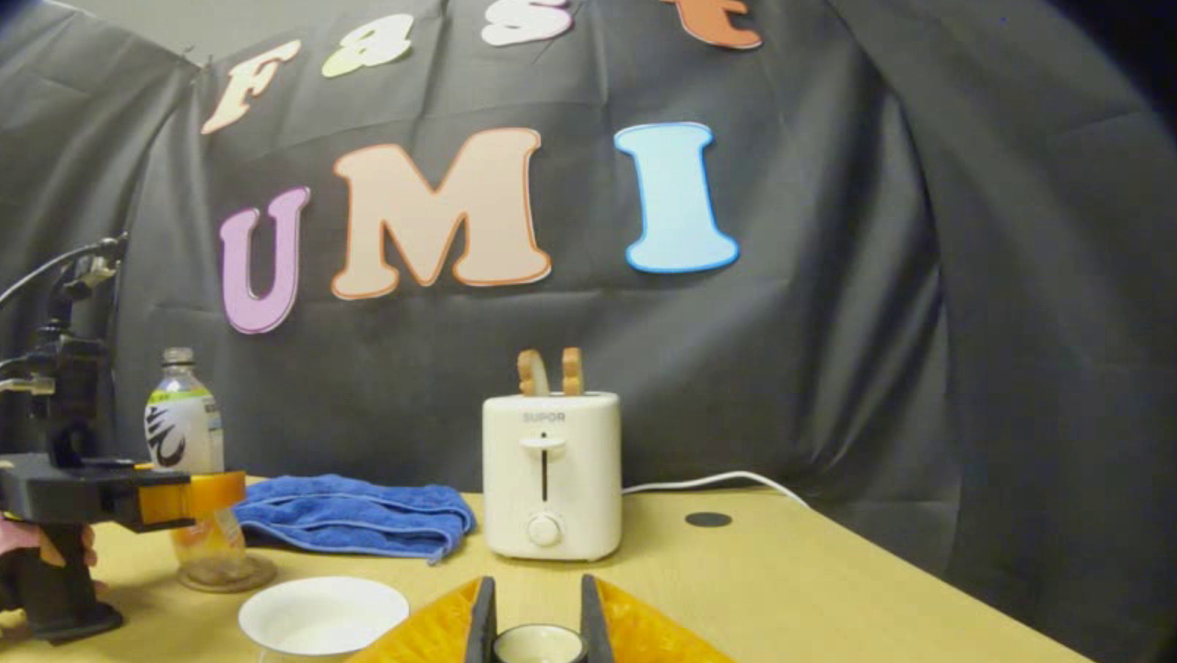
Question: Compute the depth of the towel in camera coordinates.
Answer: 0.468 m.

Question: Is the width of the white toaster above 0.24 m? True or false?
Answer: False.

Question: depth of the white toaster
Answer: 0.422 m.

